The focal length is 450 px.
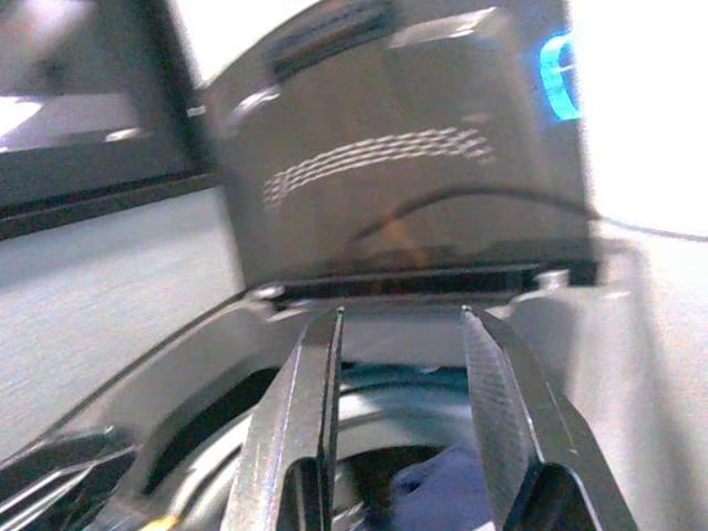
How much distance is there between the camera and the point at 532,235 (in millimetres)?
408

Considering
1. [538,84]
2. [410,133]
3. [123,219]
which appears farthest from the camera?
[123,219]

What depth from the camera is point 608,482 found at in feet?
0.209

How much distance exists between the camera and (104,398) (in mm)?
429

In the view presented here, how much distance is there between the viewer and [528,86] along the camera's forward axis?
35.8 centimetres

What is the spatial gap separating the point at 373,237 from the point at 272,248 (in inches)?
5.69

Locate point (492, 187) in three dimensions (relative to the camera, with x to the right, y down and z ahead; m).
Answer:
(0.127, -0.067, 0.412)

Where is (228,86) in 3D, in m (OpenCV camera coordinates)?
(-0.146, -0.202, 0.520)

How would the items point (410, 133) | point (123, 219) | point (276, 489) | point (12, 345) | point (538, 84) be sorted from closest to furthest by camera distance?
point (276, 489) < point (538, 84) < point (410, 133) < point (12, 345) < point (123, 219)

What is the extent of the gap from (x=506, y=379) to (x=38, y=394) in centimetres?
66.7

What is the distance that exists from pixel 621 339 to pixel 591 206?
0.135 metres

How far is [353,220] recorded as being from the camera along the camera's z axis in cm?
50.7

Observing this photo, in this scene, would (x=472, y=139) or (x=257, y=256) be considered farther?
(x=257, y=256)

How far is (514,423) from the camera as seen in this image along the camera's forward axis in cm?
7.1

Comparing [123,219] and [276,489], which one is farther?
[123,219]

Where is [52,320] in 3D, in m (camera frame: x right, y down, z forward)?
(-0.392, 0.078, 0.579)

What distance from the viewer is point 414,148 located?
434mm

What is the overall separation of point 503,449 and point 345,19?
0.421 m

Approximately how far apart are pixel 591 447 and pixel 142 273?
702 millimetres

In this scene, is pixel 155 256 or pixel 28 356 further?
pixel 155 256

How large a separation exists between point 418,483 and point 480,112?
35.3 cm

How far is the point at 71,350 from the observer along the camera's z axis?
1.965 ft

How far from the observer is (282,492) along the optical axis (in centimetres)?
6.3
